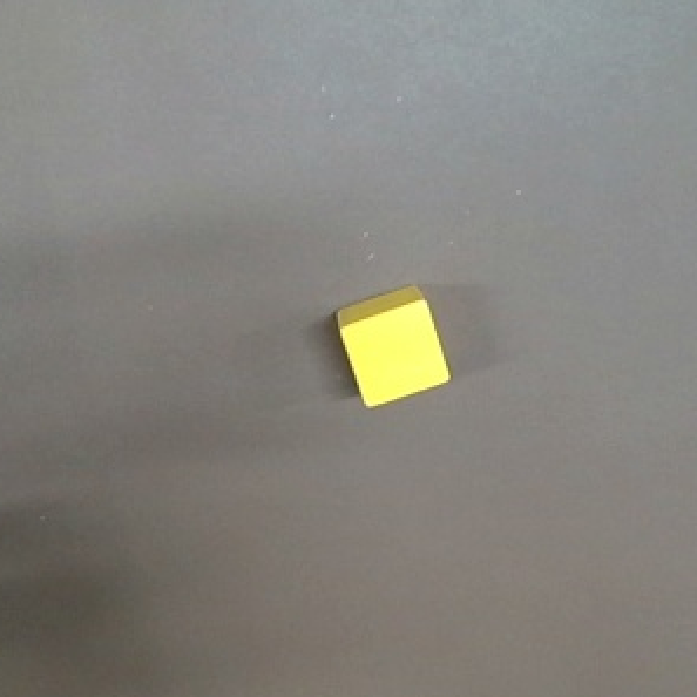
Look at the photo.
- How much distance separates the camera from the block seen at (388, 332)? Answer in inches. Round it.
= 20
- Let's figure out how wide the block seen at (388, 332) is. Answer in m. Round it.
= 0.05
